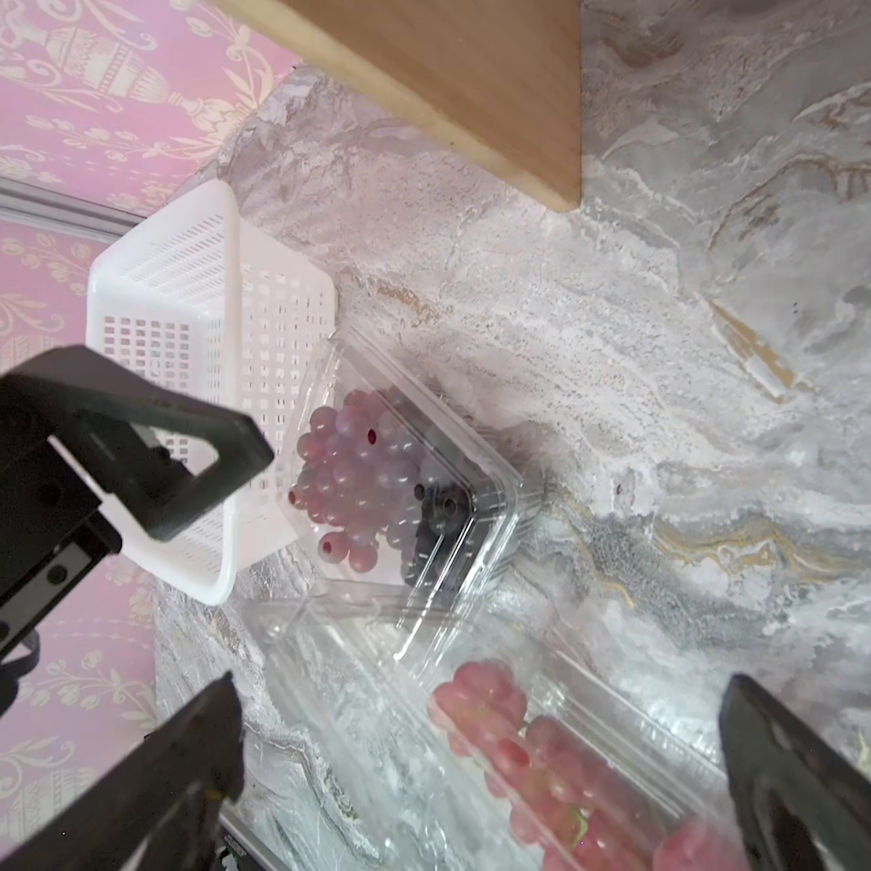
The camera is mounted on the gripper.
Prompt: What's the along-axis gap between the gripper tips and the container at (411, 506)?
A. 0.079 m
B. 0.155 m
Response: B

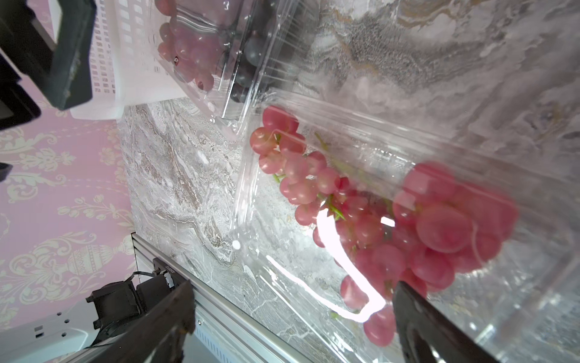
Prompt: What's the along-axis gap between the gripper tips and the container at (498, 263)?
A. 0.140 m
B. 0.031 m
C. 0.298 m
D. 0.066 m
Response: B

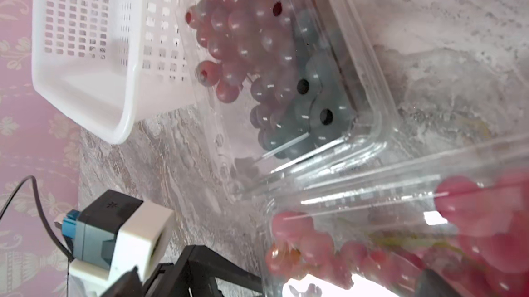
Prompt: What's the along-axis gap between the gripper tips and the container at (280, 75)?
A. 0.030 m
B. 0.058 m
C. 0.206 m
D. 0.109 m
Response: D

